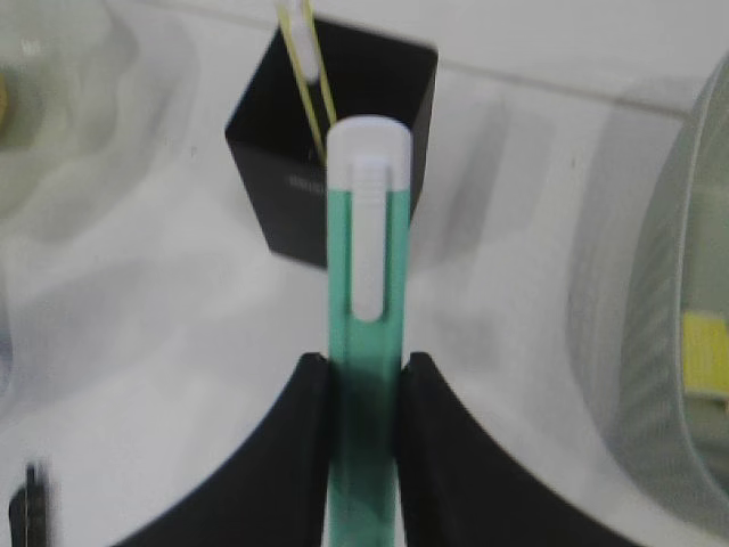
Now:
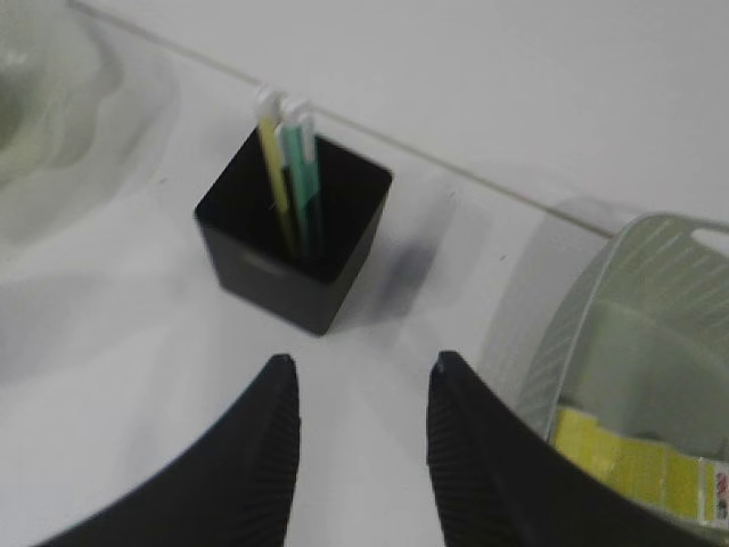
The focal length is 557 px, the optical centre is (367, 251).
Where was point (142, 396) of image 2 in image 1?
[208, 373]
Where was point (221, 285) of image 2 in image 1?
[270, 247]
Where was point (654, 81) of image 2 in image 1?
out of view
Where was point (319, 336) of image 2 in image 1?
hidden
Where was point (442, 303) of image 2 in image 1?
[514, 226]
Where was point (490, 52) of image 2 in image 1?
out of view
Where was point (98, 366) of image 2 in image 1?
[157, 351]
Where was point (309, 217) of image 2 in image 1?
hidden
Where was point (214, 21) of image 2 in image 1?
out of view
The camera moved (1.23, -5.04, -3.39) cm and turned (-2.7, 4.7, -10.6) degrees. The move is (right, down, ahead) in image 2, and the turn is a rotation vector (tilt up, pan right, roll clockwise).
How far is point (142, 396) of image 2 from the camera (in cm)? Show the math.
Match in image 1: (208, 373)
Lens distortion: small
Without the rotation = (208, 373) rotated by (2.7, -4.7, 10.6) degrees = (141, 313)
Disparity in y = 313 - 396 = -83 px
Pixels from centre = 313 - 251 = 62 px
Depth = (focal length · move down - pixels from centre · move ahead) / disparity = (557 · (-5.04) - 62 · (-3.39)) / (-83) = (-2807.28 - (-210.18)) / (-83) = -2597.1 / (-83) = 31.3 cm
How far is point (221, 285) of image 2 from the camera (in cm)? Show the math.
Match in image 1: (270, 247)
Lens distortion: small
Without the rotation = (270, 247) rotated by (2.7, -4.7, 10.6) degrees = (227, 198)
Disparity in y = 198 - 285 = -87 px
Pixels from centre = 198 - 251 = -53 px
Depth = (focal length · move down - pixels from centre · move ahead) / disparity = (557 · (-5.04) - (-53) · (-3.39)) / (-87) = (-2807.28 - 179.67) / (-87) = -2986.95 / (-87) = 34.3 cm
